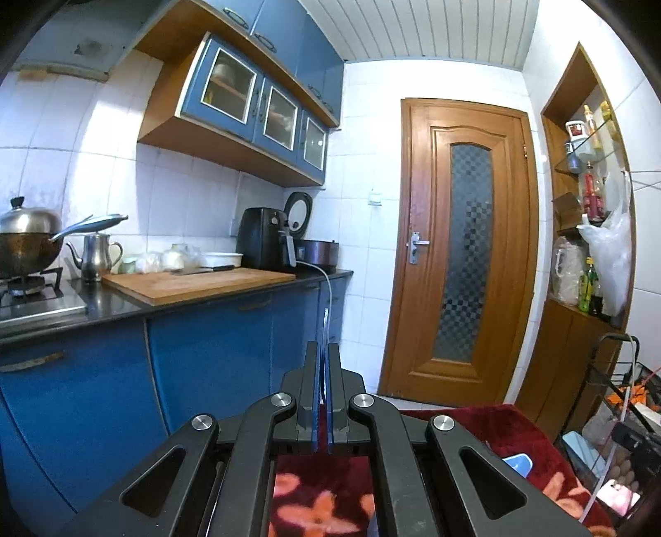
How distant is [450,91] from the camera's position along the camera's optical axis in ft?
3.813

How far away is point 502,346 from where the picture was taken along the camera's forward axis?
121.2 centimetres

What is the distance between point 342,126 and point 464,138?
2.620 ft

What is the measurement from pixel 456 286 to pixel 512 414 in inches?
38.95

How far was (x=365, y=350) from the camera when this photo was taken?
1.580m

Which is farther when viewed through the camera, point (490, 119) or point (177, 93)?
point (490, 119)

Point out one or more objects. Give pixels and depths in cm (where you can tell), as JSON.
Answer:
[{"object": "cutting board", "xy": [198, 283]}, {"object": "box", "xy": [514, 463]}, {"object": "metal fork", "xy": [325, 320]}, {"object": "wooden door", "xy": [467, 269], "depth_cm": 127.7}]

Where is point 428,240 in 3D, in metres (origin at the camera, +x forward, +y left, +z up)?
(1.343, -0.582, 0.236)

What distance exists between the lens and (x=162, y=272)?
742mm

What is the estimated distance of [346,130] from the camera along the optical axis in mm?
1475

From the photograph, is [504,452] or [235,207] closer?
[504,452]

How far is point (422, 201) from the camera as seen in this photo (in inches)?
52.40

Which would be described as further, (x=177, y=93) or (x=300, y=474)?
(x=177, y=93)

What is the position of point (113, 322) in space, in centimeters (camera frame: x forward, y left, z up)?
(35.3, 39.6, -7.5)

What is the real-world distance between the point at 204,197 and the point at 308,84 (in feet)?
2.640

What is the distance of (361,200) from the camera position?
4.905 feet

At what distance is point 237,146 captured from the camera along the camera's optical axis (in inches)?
35.35

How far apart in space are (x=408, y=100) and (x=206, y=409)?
74.55 inches
